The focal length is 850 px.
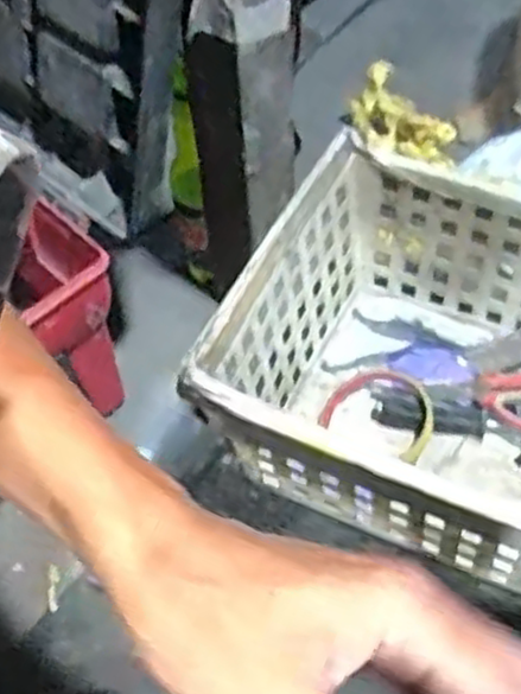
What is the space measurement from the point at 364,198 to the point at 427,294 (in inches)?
3.80

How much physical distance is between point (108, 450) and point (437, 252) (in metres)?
0.42

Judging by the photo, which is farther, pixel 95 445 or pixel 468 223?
pixel 468 223

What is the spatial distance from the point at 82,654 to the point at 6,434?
32.6 cm

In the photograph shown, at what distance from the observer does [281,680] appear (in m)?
0.23

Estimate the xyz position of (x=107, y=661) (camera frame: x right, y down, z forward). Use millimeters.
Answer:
(-101, 209, 562)

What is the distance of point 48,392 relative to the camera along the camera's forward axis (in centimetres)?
29.6

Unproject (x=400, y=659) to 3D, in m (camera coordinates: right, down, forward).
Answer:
(0.042, 0.093, 0.245)

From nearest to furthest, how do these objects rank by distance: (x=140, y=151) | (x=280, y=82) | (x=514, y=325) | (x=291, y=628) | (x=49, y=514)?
(x=291, y=628) → (x=49, y=514) → (x=140, y=151) → (x=280, y=82) → (x=514, y=325)

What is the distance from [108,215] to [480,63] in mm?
514

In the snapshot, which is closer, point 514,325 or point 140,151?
point 140,151

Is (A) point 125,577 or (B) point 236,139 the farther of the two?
(B) point 236,139

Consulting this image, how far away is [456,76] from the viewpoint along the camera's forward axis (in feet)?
3.04

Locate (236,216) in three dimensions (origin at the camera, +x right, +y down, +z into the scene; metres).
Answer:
(-0.017, -0.097, 0.649)

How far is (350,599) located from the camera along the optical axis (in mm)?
243

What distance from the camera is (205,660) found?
23.8 centimetres

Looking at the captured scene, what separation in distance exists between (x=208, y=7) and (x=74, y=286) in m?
0.19

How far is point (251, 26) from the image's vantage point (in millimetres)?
521

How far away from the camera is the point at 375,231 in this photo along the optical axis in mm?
671

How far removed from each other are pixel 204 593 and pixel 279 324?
0.36 metres

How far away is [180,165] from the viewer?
0.67 meters

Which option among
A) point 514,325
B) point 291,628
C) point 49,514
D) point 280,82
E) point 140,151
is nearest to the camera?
point 291,628

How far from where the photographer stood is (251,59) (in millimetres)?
545
